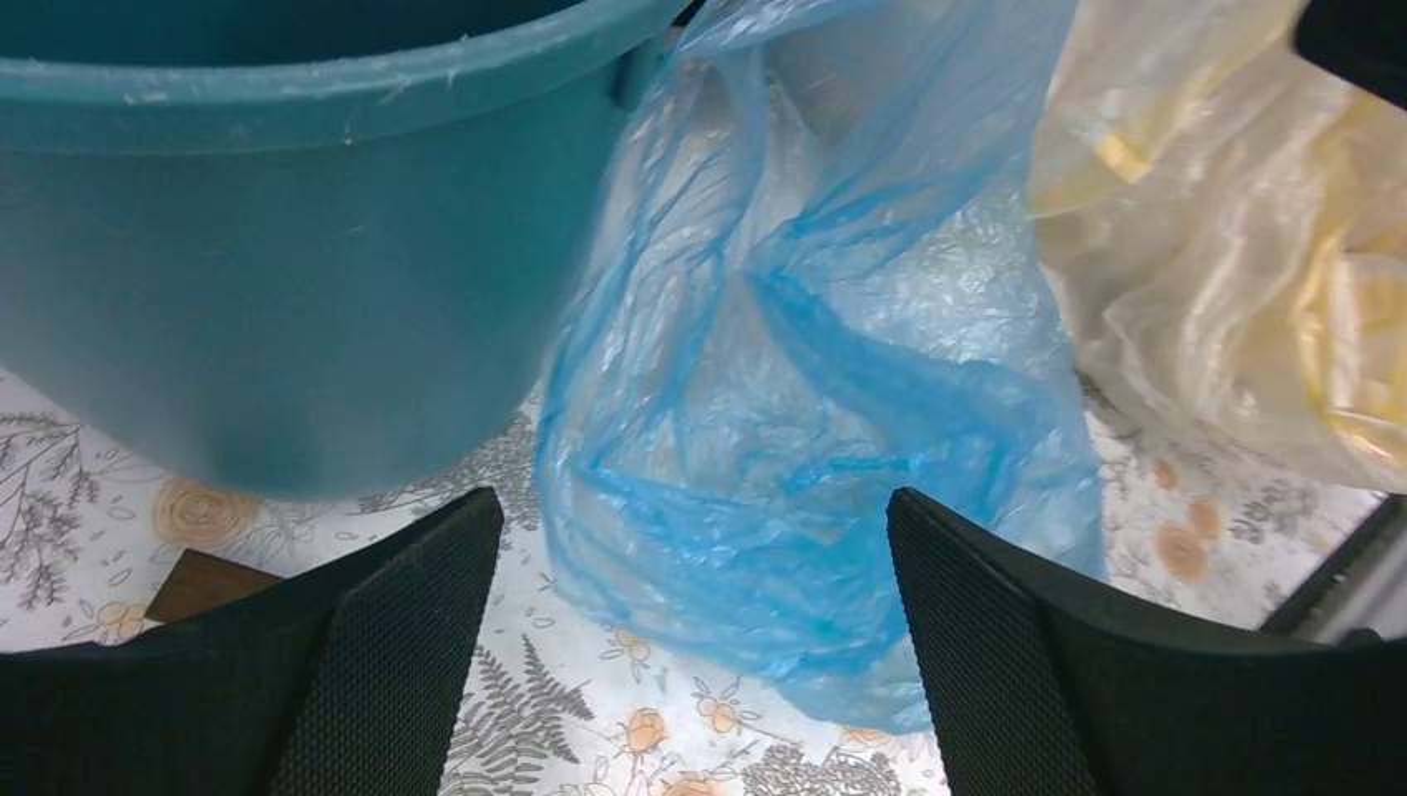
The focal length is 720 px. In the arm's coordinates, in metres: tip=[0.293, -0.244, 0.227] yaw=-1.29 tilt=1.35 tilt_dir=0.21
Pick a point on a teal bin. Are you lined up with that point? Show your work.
Teal bin: pixel (301, 173)
Spot straight below the gripper: (565, 643)
Offset right in the image ≈ -0.078 m
Offset up in the image ≈ 0.035 m
Image right, in the arm's axes = (cos(yaw), sin(yaw)) = (cos(-1.29), sin(-1.29)) = (0.277, -0.961)
Image up, in the arm's axes = (-sin(yaw), cos(yaw)) = (0.961, 0.277)
Move = offset right × image right + offset up × image up = -0.078 × (0.277, -0.961) + 0.035 × (0.961, 0.277) = (0.012, 0.085) m
Target = tip + move = (0.293, -0.244) + (0.012, 0.085) = (0.305, -0.159) m
Length of the move = √(0.012² + 0.085²) = 0.086 m
Lined up (within 0.02 m)? 0.086 ≥ 0.02, so no
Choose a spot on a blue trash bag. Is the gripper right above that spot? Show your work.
Blue trash bag: pixel (813, 357)
Spot straight below the gripper: (565, 643)
Offset right in the image ≈ 0.115 m
Offset up in the image ≈ 0.148 m
Image right, in the arm's axes = (cos(yaw), sin(yaw)) = (cos(-1.29), sin(-1.29)) = (0.277, -0.961)
Image up, in the arm's axes = (-sin(yaw), cos(yaw)) = (0.961, 0.277)
Move = offset right × image right + offset up × image up = 0.115 × (0.277, -0.961) + 0.148 × (0.961, 0.277) = (0.174, -0.070) m
Target = tip + move = (0.293, -0.244) + (0.174, -0.070) = (0.467, -0.314) m
Length of the move = √(0.174² + (-0.070)²) = 0.188 m
Lined up (within 0.02 m)? 0.188 ≥ 0.02, so no
